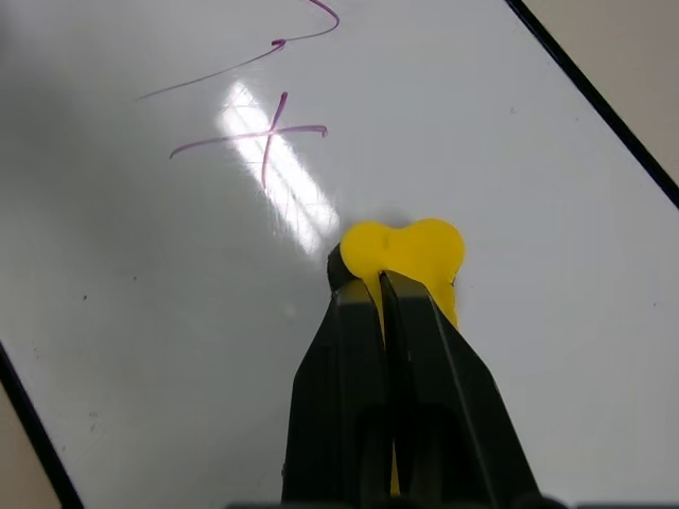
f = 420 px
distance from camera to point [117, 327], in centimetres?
13 centimetres
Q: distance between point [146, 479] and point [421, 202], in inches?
5 inches
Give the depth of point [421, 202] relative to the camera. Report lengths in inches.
5 inches
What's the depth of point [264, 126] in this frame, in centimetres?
14 centimetres
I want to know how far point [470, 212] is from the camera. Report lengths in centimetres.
14 centimetres
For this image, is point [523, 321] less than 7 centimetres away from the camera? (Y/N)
N
